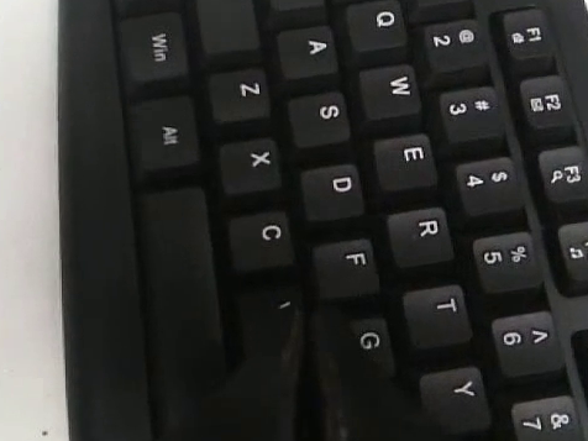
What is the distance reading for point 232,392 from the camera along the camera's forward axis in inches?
3.28

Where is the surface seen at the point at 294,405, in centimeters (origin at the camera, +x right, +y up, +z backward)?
(0.0, -2.5, -8.1)

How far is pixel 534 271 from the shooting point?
5.68 inches

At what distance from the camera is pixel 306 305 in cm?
14.3

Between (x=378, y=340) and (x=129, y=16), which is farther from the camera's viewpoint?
(x=129, y=16)

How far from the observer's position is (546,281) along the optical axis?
0.15 m

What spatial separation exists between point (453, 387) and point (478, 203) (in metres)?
0.04

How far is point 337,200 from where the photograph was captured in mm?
148

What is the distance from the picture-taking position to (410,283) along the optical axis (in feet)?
0.48

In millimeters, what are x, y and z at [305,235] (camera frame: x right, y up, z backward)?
(3, -4, -148)

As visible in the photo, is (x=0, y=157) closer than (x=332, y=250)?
No

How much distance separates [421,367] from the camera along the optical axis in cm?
14.0

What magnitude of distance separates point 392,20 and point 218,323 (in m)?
0.09

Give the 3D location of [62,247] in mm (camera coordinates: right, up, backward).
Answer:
(-59, -7, -156)

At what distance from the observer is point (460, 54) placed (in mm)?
157

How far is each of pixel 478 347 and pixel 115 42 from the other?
12.0cm

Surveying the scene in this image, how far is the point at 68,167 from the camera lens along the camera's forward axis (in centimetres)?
15.7

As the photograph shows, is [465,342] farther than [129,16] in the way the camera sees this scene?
No

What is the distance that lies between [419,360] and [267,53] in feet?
0.28

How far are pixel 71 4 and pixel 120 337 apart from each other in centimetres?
9.1

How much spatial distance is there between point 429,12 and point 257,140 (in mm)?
57
